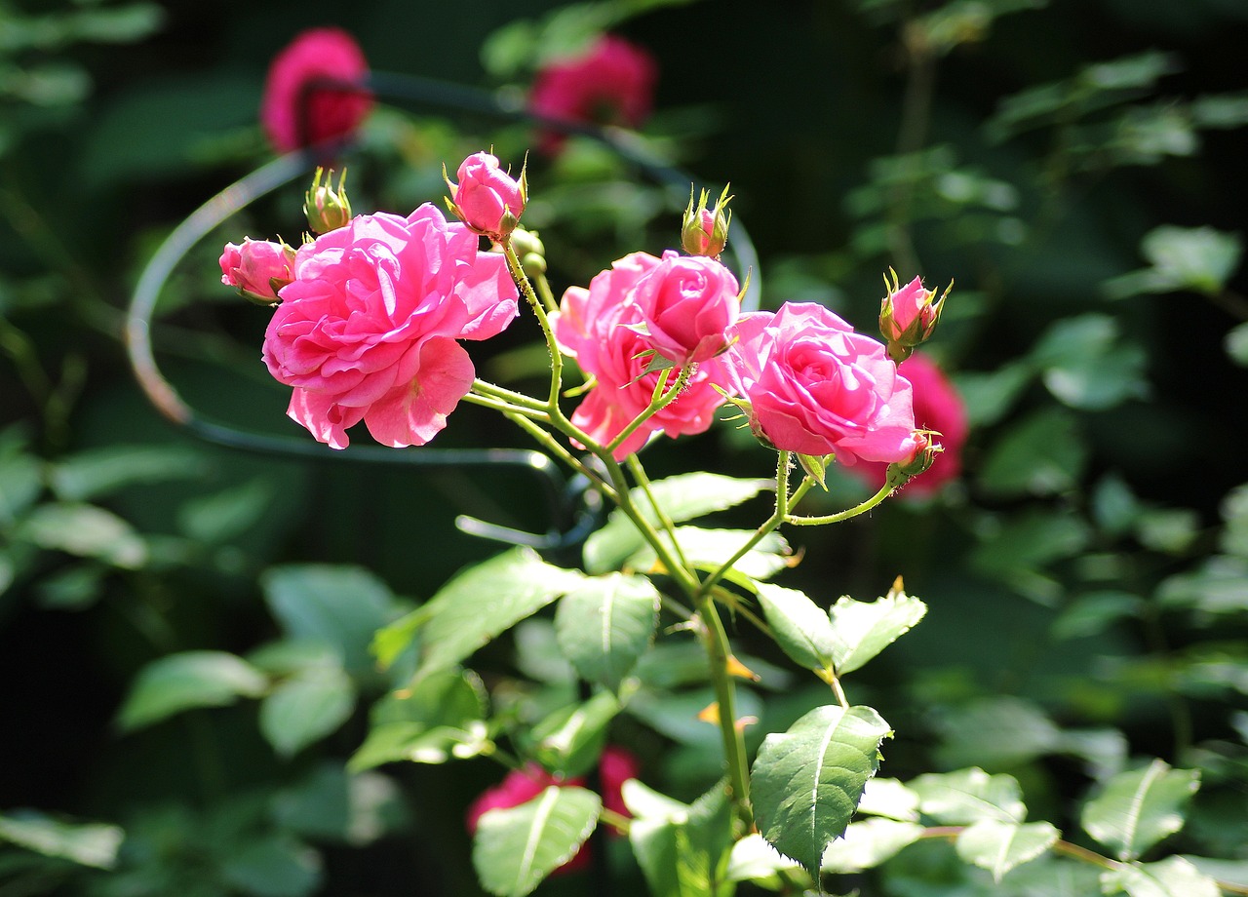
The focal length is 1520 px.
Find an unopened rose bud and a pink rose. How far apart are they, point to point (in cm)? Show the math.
Unopened rose bud: pixel (909, 315), depth ≈ 35.1 cm
Pink rose: pixel (386, 326), depth ≈ 32.8 cm
Difference across the image ≈ 11.8 cm
Depth difference = 35.1 - 32.8 = 2.3 cm
Total distance = √(difference across the image² + depth difference²) = √(11.8² + 2.3²) = 12.0 cm
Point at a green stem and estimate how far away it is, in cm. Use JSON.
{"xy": [762, 527], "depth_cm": 36.0}
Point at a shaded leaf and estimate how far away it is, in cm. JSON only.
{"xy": [815, 779], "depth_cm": 33.5}
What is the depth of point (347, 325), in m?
0.326
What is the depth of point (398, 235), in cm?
34.0
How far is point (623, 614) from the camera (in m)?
0.376
